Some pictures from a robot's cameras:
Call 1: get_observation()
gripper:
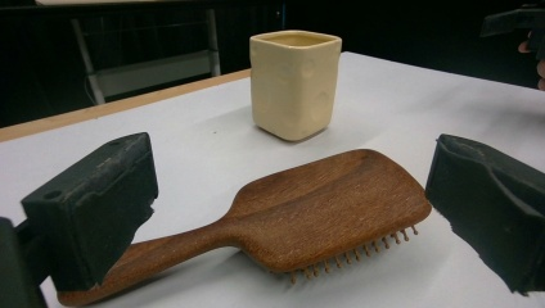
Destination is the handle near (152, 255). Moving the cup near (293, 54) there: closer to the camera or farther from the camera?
closer

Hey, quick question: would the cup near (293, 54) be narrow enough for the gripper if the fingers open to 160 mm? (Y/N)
Y

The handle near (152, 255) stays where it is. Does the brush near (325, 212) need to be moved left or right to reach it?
left

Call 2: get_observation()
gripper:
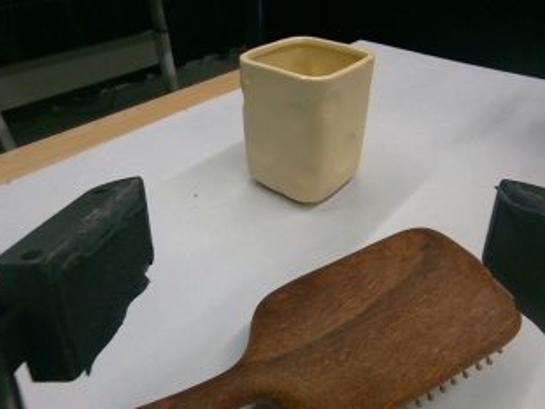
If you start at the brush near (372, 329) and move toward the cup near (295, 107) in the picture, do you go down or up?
up

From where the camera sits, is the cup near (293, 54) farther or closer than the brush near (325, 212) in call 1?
farther

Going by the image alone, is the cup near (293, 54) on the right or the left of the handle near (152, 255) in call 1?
right

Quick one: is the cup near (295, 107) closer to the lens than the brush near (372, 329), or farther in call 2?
farther

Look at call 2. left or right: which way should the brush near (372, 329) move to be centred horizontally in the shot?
left

